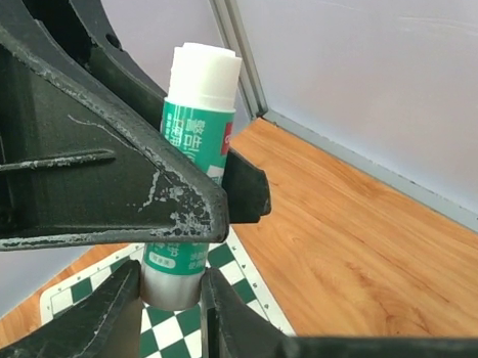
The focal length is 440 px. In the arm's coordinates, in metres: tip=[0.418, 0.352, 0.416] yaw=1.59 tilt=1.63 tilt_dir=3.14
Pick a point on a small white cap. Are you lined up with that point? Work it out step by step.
Small white cap: pixel (207, 65)
Where the gripper would land if lowered vertically: (171, 272)
Gap right in the picture ≈ 0.033 m
Gap up in the picture ≈ 0.013 m
Picture right, in the arm's axes = (cos(yaw), sin(yaw)) = (cos(1.59), sin(1.59)) = (-0.019, 1.000)
Picture up, in the arm's axes = (-sin(yaw), cos(yaw)) = (-1.000, -0.019)
Move = gap right × picture right + gap up × picture up = 0.033 × (-0.019, 1.000) + 0.013 × (-1.000, -0.019) = (-0.014, 0.033) m
Goal = tip + move = (0.418, 0.352) + (-0.014, 0.033) = (0.404, 0.385) m
Length of the move = √((-0.014)² + 0.033²) = 0.036 m
Lined up (within 0.02 m)? 0.036 ≥ 0.02, so no
